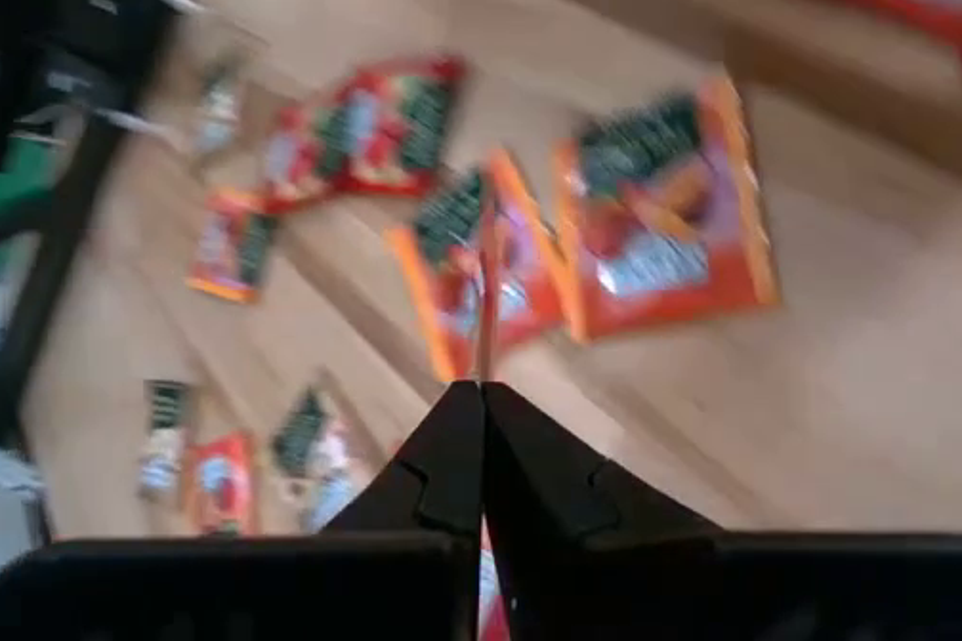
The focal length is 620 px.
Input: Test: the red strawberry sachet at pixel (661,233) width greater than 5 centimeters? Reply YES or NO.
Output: YES
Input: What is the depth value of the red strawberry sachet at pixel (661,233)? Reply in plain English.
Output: The depth is 20.1 centimeters.
